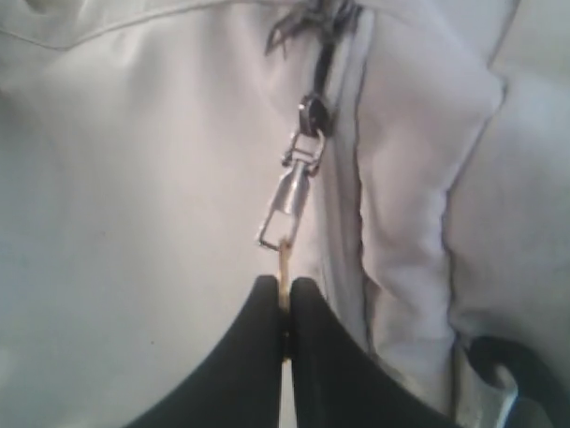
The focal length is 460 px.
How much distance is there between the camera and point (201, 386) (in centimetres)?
7.2

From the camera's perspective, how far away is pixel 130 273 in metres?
0.248

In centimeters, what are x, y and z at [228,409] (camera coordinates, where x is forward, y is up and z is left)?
(6.5, -2.7, 0.8)

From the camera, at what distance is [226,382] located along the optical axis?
0.073 meters

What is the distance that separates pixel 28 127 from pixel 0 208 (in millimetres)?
52

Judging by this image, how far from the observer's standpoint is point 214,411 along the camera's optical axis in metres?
0.065

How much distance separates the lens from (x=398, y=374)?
0.548 ft

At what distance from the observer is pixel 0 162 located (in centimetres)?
26.8

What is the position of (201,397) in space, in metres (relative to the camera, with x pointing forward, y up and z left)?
(0.069, -0.026, 0.012)

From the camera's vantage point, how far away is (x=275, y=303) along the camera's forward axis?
101mm

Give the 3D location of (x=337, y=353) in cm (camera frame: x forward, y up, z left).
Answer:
(8.3, -2.4, -0.9)

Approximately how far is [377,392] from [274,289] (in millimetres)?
42

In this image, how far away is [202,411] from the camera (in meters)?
0.065

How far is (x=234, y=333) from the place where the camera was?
87mm
